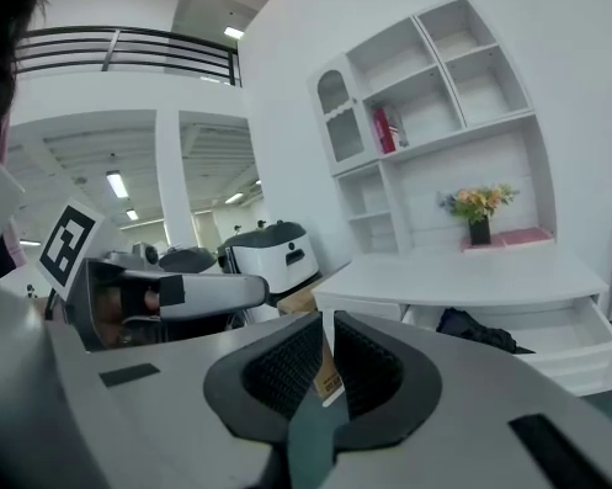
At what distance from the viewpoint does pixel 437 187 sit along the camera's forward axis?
0.79 m

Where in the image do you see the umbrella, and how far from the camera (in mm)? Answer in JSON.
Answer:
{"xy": [480, 334], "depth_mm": 342}

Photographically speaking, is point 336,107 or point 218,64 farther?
point 218,64

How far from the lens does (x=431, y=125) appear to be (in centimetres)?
70.3

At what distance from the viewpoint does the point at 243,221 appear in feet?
17.49

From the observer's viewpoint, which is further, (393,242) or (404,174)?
(393,242)

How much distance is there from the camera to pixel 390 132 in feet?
2.44

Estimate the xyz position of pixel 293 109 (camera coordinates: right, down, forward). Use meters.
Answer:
(-0.136, -1.107, 1.307)

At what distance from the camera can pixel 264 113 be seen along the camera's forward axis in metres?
1.58

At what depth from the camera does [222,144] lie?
2.37 metres

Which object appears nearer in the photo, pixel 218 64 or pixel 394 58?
pixel 394 58

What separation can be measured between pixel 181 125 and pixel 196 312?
7.788ft

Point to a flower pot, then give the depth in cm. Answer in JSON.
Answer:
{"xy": [480, 207], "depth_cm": 52.8}

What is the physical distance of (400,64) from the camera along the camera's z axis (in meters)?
0.68

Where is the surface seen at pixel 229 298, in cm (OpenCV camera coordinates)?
(-5.7, 4.1, 13.6)

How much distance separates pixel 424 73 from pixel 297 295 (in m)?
1.24

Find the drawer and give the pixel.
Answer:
(590, 349)

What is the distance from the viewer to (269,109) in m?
1.52

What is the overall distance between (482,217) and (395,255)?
0.46 metres

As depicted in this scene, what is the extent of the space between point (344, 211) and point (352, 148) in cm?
34.5
